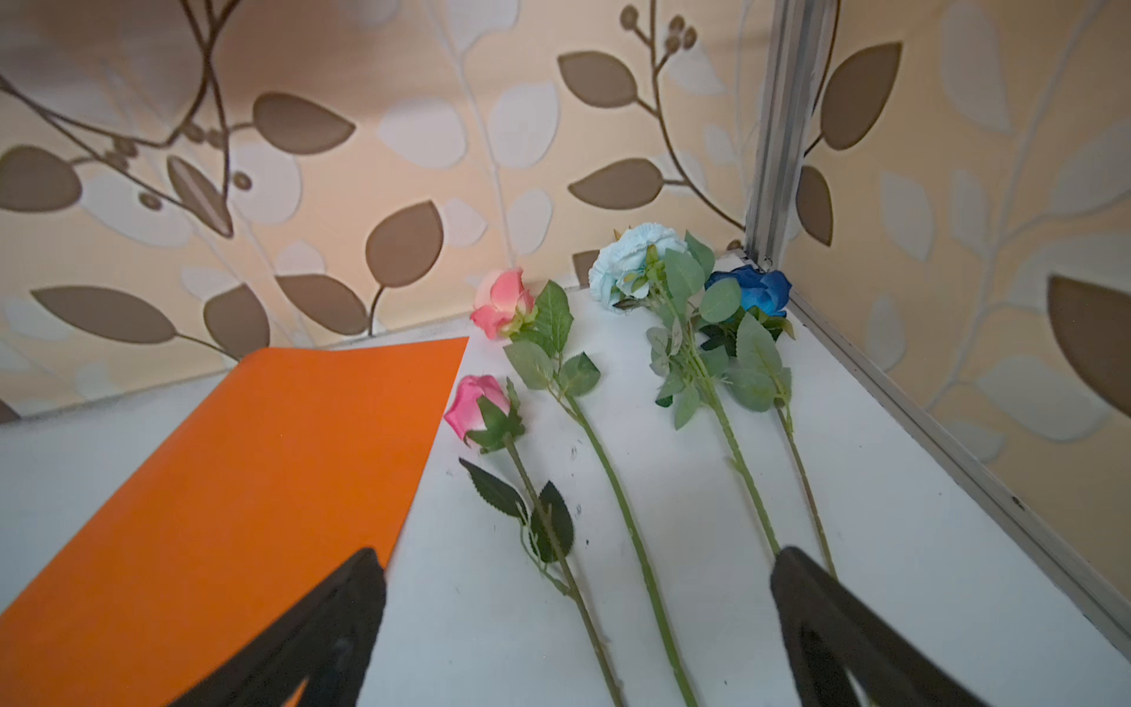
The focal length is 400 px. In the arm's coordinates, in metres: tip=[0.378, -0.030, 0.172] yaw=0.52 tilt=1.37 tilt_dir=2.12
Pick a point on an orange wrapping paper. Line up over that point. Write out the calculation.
Orange wrapping paper: pixel (245, 478)
Where the gripper would land: below the image
Error right in the image ≈ -0.309 m
Error up in the image ≈ 0.160 m
Image right, in the arm's axes = (cos(yaw), sin(yaw)) = (cos(0.52), sin(0.52)) = (0.868, 0.497)
Image up, in the arm's axes = (-sin(yaw), cos(yaw)) = (-0.497, 0.868)
Move = error right × image right + error up × image up = -0.309 × (0.868, 0.497) + 0.160 × (-0.497, 0.868) = (-0.348, -0.015) m
New position = tip + move = (0.378, -0.030) + (-0.348, -0.015) = (0.030, -0.045) m
Distance to move = √((-0.348)² + (-0.015)²) = 0.348 m
Lined up before the move (within 0.02 m)? 0.348 ≥ 0.02, so no
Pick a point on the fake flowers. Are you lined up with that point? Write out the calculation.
Fake flowers: pixel (578, 375)
Where the gripper would land: below the image
Error right in the image ≈ -0.016 m
Error up in the image ≈ 0.216 m
Image right, in the arm's axes = (cos(yaw), sin(yaw)) = (cos(0.52), sin(0.52)) = (0.868, 0.497)
Image up, in the arm's axes = (-sin(yaw), cos(yaw)) = (-0.497, 0.868)
Move = error right × image right + error up × image up = -0.016 × (0.868, 0.497) + 0.216 × (-0.497, 0.868) = (-0.121, 0.180) m
New position = tip + move = (0.378, -0.030) + (-0.121, 0.180) = (0.257, 0.150) m
Distance to move = √((-0.121)² + 0.180²) = 0.217 m
Lined up (within 0.02 m)? 0.217 ≥ 0.02, so no
